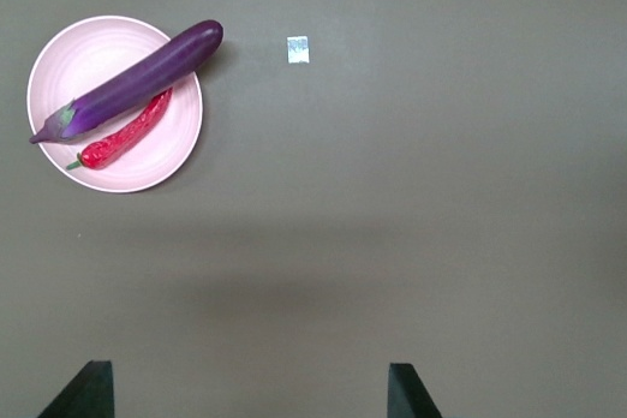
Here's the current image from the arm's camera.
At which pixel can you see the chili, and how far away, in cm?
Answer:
<129, 137>, 54 cm
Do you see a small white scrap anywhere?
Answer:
yep
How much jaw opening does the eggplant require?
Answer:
4 cm
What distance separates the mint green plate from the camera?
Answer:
I can't see the mint green plate here.
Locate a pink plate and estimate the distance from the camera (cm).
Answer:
<88, 60>, 54 cm
